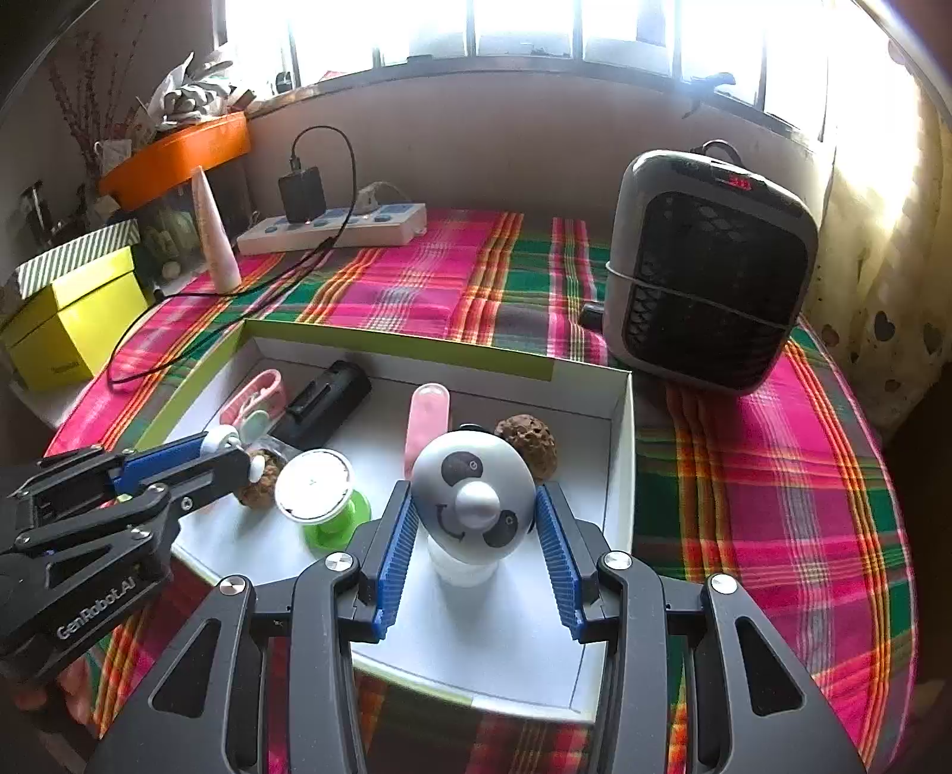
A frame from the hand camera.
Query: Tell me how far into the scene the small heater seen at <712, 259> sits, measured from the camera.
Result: about 14.1 cm
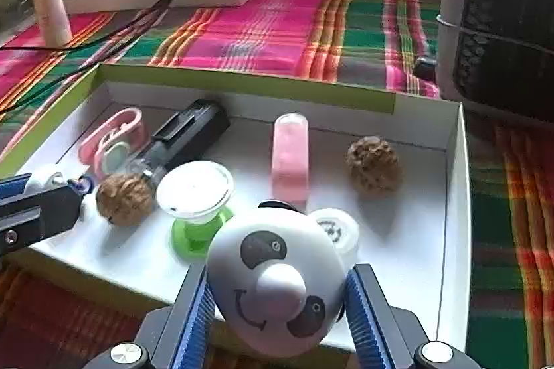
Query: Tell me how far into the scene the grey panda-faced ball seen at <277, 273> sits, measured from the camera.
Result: about 10.4 cm
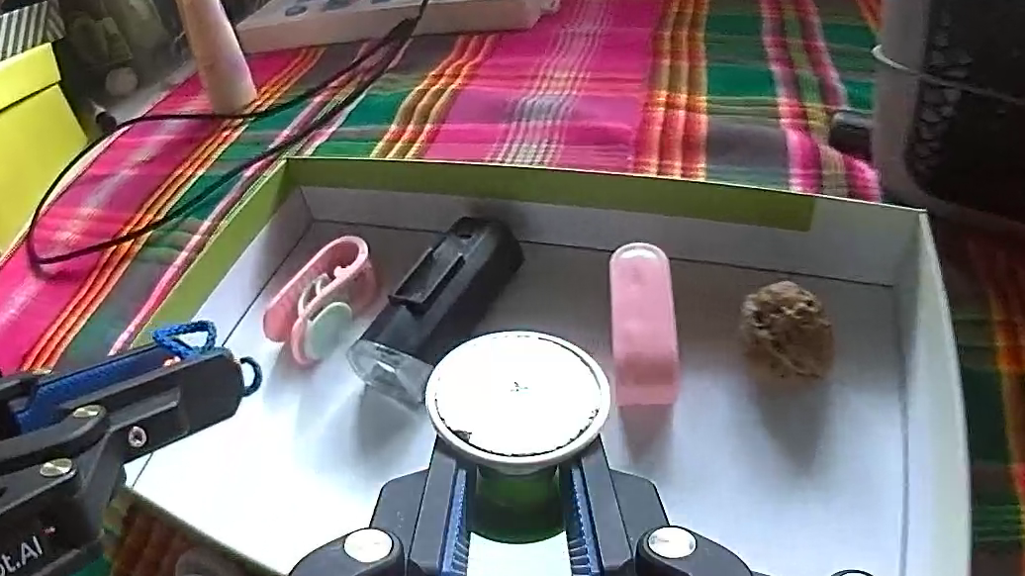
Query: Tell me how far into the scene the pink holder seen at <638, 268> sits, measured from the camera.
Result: about 17.4 cm
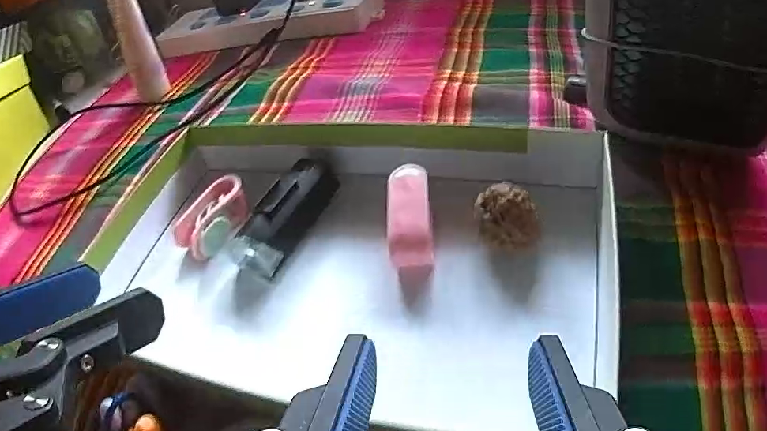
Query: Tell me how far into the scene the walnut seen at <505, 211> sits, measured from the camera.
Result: about 19.8 cm
